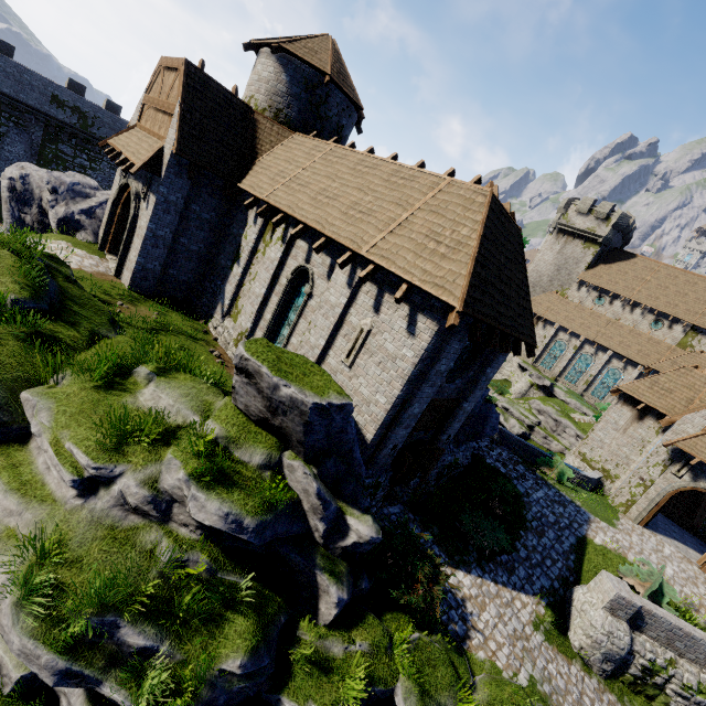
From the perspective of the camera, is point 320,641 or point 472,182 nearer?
point 320,641

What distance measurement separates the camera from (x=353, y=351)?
10.5 meters

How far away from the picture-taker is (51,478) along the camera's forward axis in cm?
670

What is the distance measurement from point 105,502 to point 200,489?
1.74 metres

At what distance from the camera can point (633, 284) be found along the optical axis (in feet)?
133

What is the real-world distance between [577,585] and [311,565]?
12629 mm

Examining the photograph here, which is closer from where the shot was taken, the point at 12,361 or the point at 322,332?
the point at 12,361

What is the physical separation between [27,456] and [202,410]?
3.35m

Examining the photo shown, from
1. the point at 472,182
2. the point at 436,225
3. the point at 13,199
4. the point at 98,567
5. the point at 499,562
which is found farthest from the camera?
the point at 13,199

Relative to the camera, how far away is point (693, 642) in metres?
12.4

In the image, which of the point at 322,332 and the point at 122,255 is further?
the point at 122,255

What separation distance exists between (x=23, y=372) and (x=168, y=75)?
45.4 feet

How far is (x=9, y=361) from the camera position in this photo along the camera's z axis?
7691 millimetres

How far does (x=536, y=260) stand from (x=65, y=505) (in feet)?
172

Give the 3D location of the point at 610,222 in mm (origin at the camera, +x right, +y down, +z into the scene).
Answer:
(30350, -15403, 41594)

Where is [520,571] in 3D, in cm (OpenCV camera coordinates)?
(642, 841, 1356)

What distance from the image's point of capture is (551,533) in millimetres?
15492

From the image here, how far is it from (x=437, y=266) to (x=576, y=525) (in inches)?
585

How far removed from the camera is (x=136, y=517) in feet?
22.0

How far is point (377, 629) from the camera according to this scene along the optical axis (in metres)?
8.12

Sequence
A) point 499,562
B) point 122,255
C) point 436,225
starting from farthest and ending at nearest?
point 122,255 > point 499,562 > point 436,225

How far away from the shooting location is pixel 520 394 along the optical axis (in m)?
38.3

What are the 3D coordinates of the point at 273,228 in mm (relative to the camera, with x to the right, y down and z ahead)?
(-3135, -4864, 13836)
